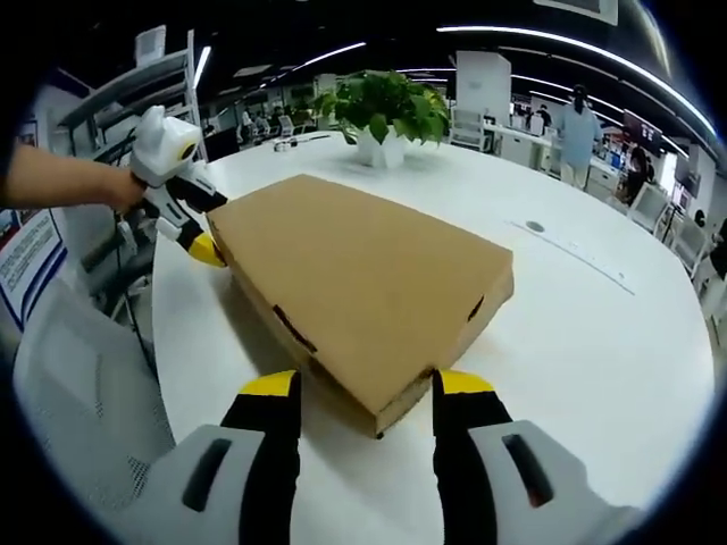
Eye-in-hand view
I'm trying to figure out how much farther back the point at [468, 199] is than the spot at [364, 273]. Any idea, in millimeters?
317 mm.
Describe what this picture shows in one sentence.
A gripper with yellow-tipped fingers faces a brown cardboard box on a white table, while a hand holds a similar gripper at the box's left side, with a leafy green plant and a busy office behind.
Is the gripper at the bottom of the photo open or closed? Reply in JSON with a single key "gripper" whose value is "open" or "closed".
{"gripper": "open"}
